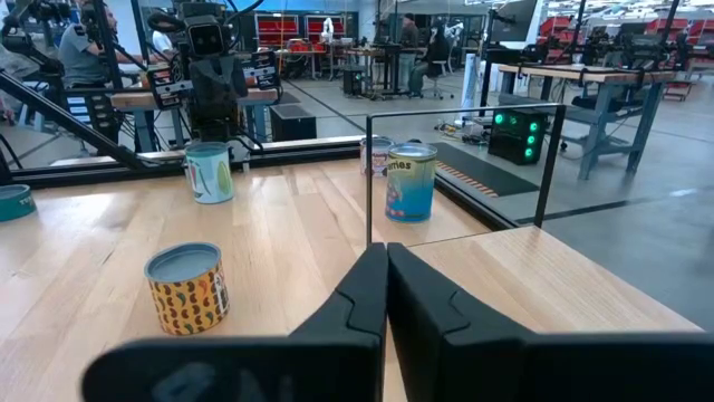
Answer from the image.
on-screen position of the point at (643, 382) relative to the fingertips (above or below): below
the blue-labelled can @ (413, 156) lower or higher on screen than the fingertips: higher
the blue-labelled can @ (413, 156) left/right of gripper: right
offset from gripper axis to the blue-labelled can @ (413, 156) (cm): right 6.3, down 6.1
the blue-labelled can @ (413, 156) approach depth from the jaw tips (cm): 37.0
